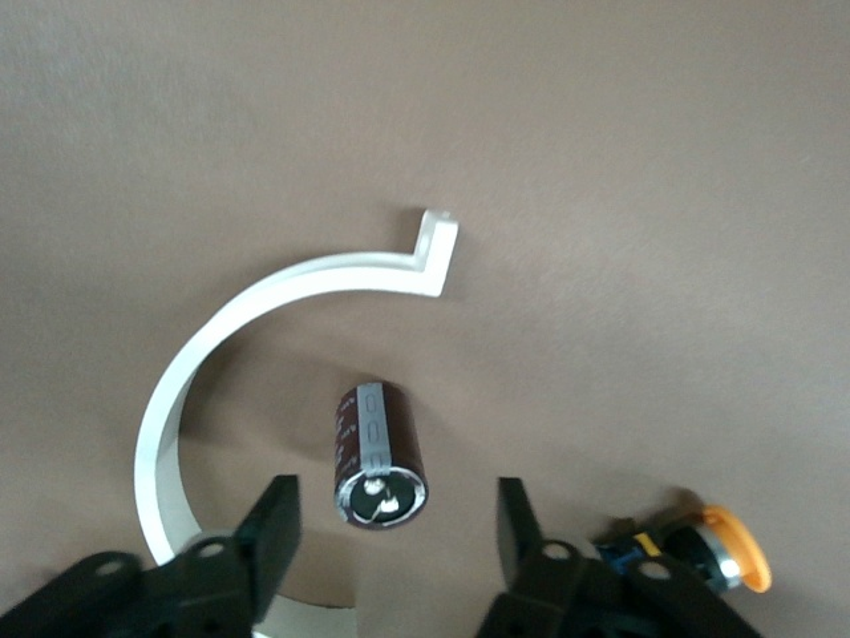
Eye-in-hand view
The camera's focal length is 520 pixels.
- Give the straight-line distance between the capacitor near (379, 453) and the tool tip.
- 26 millimeters
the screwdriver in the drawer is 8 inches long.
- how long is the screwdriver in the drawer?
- the screwdriver in the drawer is 8 inches long.
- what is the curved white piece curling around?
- it curls around the brown capacitor.
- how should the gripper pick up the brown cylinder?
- gently by its sides, avoiding the terminals
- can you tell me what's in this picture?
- a black gripper is over a plain brownish surface with a curved white piece, a dark brown capacitor with a grey stripe, and a partly hidden object with an orange end.
